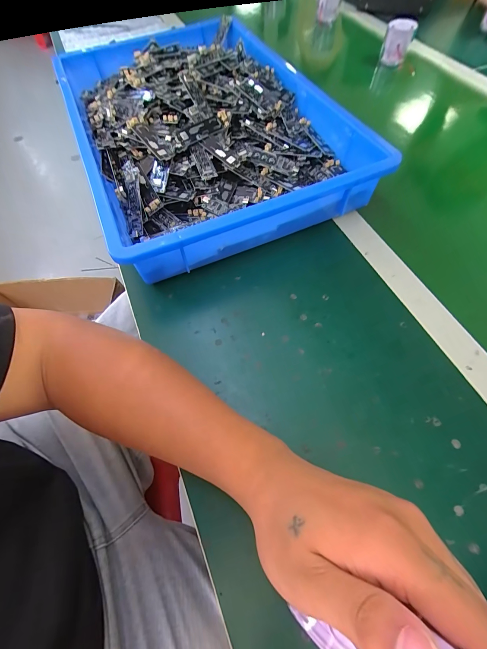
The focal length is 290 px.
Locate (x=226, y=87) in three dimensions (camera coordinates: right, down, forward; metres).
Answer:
(-0.030, -0.407, 0.491)

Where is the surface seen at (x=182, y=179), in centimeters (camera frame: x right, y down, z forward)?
(-8.9, -21.1, 41.8)

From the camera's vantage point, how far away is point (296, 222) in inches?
14.82

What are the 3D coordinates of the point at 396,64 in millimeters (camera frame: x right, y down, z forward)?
(343, -582, 642)

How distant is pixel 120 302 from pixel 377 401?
0.394 m

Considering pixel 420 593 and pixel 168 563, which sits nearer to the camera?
pixel 420 593

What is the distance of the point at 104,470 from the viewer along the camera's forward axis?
0.389m

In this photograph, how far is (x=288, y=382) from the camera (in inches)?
11.86

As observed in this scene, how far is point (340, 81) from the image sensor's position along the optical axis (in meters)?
0.929

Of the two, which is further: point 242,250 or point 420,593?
point 242,250

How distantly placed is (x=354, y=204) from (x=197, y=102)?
311mm

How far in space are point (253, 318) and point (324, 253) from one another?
13.5 centimetres

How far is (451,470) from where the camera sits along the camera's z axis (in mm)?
258

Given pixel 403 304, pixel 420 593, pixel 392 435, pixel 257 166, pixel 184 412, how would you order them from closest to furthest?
pixel 420 593, pixel 184 412, pixel 392 435, pixel 403 304, pixel 257 166

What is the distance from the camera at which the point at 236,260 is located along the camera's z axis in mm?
386

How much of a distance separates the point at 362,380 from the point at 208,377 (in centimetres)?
16.3

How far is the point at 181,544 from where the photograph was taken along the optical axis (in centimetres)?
39.8

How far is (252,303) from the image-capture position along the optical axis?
353 mm

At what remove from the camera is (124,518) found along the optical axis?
0.371 metres

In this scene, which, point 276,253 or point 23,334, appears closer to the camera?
point 23,334

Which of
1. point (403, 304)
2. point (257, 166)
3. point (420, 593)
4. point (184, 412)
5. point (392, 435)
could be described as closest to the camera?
point (420, 593)

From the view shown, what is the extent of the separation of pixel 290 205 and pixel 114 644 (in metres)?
0.505

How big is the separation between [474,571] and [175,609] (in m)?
0.321
